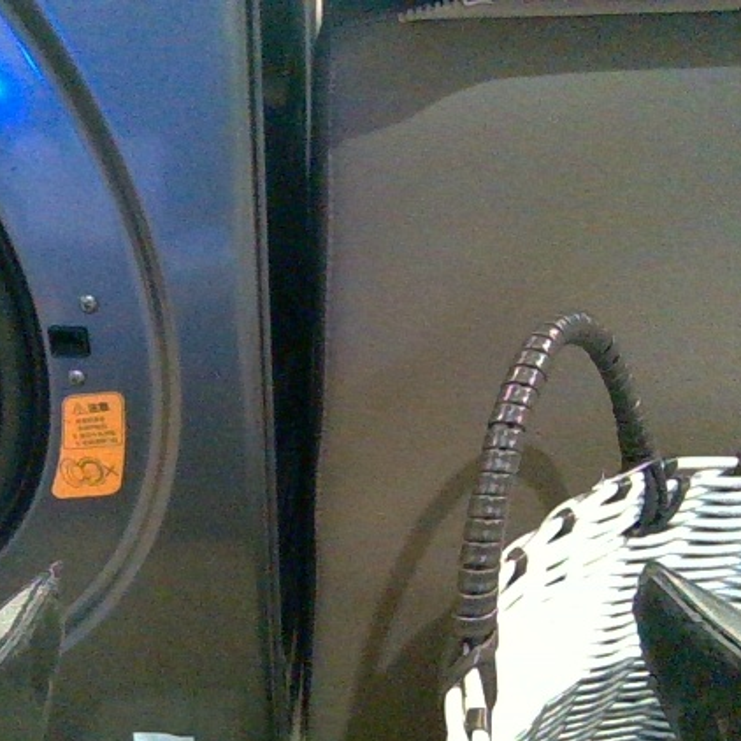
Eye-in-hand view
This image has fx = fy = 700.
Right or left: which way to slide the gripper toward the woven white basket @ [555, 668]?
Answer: Easy: right.
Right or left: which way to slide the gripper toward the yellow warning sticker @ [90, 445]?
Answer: Easy: left.
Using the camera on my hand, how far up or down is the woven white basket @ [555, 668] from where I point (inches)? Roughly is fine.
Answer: Shift 7 inches down to line up.
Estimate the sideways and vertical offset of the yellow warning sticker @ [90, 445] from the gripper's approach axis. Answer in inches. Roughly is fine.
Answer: The gripper should go 4 inches left and 4 inches down.
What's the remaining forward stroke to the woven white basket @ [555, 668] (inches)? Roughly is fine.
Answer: It's 6 inches.
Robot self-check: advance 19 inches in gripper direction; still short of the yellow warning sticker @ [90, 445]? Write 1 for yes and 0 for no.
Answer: 0
